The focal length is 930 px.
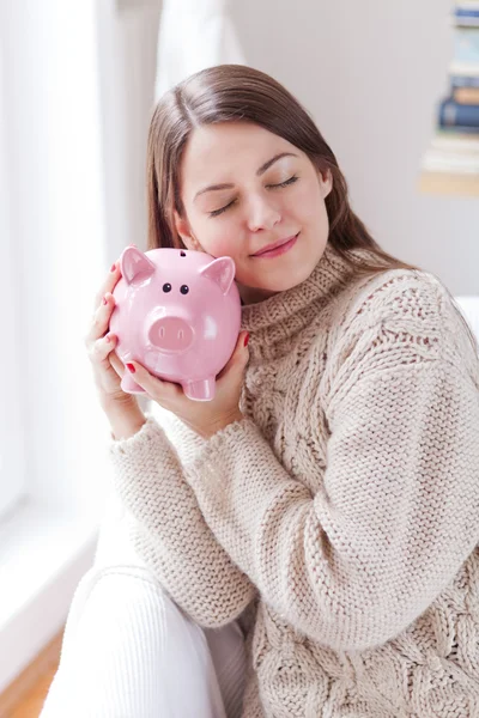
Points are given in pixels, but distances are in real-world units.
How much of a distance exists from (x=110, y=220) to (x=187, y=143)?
0.68 metres

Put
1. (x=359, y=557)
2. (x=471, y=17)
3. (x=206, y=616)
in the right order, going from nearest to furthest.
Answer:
(x=359, y=557) < (x=206, y=616) < (x=471, y=17)

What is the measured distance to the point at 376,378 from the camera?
3.18 ft

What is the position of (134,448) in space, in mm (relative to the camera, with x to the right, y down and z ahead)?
(-132, 112, 1171)

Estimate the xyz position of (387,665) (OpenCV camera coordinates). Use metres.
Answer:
(0.17, 0.36, 1.08)

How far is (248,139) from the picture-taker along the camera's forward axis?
1.04 m

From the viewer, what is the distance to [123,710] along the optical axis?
0.99 meters

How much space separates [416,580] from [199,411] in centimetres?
32

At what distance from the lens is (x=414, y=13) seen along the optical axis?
6.33 feet

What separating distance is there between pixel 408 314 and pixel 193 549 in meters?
0.41

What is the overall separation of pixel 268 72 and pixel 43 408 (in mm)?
893

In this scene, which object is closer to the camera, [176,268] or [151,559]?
[176,268]

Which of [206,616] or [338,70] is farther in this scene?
[338,70]

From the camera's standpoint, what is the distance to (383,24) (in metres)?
1.96

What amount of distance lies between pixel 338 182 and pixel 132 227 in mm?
870

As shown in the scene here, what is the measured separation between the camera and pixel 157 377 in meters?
1.03

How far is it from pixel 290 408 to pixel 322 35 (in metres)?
1.16

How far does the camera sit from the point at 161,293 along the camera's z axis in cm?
98

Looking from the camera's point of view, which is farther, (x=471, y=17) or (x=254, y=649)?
(x=471, y=17)

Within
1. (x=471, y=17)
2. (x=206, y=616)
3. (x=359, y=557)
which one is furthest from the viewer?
(x=471, y=17)

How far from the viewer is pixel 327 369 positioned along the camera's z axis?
3.49ft

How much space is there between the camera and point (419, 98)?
200 centimetres

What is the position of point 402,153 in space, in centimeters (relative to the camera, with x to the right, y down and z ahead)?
(36, -45, 205)
